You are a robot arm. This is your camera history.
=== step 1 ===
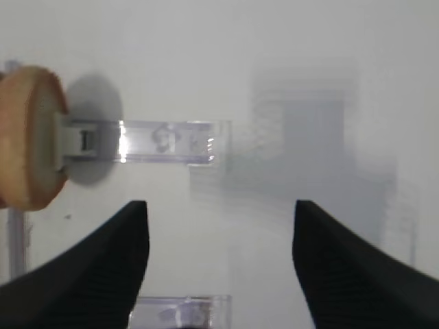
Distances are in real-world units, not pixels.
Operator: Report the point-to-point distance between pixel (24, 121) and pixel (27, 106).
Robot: Roughly 0.008 m.
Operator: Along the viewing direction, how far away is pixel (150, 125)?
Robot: About 0.270 m.
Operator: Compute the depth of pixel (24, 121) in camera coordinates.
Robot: The camera is 0.179 m from pixel (24, 121).
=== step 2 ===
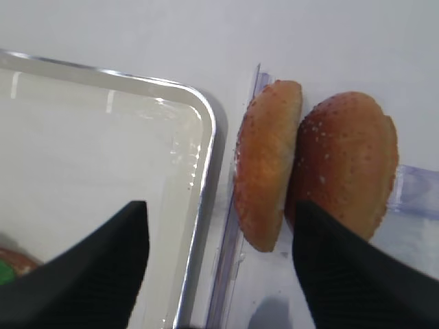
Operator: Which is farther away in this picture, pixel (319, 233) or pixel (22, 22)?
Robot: Pixel (22, 22) is further.
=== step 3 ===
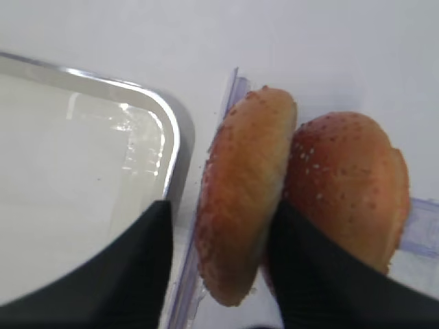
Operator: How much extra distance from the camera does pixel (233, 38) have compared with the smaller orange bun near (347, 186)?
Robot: My estimate is 0.085 m.
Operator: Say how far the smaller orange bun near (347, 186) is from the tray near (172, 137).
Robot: My estimate is 0.111 m.
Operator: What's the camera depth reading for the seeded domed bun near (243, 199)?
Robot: 0.102 m.
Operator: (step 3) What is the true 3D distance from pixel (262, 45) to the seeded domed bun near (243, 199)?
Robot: Close to 0.128 m.
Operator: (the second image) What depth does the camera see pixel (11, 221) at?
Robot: Maybe 0.246 m.
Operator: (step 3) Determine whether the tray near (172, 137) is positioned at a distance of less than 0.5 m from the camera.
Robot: yep
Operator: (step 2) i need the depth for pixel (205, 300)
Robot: It's about 0.246 m away.
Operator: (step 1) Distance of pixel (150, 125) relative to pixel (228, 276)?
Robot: Straight line: 0.140 m.
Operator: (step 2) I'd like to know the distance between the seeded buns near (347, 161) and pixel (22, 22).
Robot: It's about 0.241 m.
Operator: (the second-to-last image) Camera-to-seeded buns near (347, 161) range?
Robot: It's about 0.147 m away.
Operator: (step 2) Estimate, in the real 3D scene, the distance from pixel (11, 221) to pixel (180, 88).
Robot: Estimated: 0.158 m.
